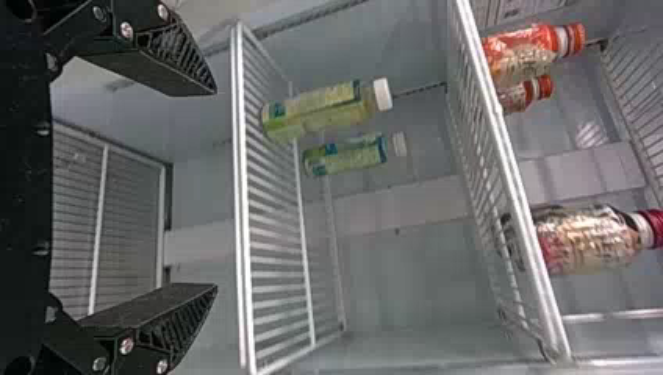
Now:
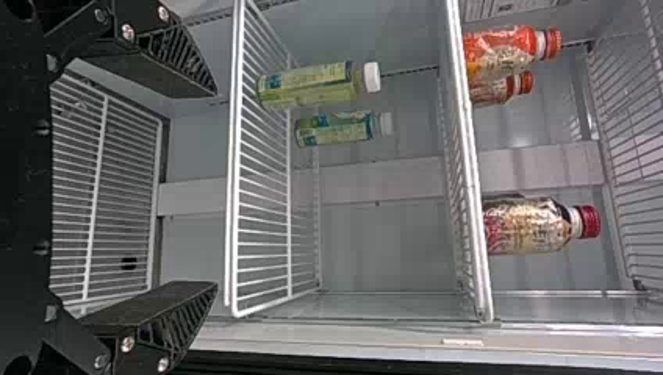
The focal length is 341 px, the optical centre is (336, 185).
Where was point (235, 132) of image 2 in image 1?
[240, 164]
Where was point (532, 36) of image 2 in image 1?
[552, 33]
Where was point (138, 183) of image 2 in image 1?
[142, 234]
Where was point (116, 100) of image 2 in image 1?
[116, 149]
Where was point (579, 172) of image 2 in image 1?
[614, 177]
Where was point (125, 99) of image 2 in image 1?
[126, 147]
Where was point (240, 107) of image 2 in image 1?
[243, 138]
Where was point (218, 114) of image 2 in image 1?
[220, 157]
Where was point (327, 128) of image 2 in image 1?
[337, 155]
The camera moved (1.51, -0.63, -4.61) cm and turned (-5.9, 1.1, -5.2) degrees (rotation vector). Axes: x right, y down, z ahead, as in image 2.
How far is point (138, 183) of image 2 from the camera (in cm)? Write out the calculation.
Match in image 1: (142, 234)
Lens distortion: small
Corrected for the turn = (142, 234) rotated by (5.9, -1.1, 5.2) degrees = (133, 181)
Shift in x = 133 - 138 = -5 px, too small to triangulate
Estimated depth ≈ 83.0 cm
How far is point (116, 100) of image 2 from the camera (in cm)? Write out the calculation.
Match in image 1: (116, 149)
Lens distortion: small
Corrected for the turn = (116, 149) rotated by (5.9, -1.1, 5.2) degrees = (108, 91)
Shift in y = 91 - 100 = -9 px, too small to triangulate
Estimated depth ≈ 78.1 cm
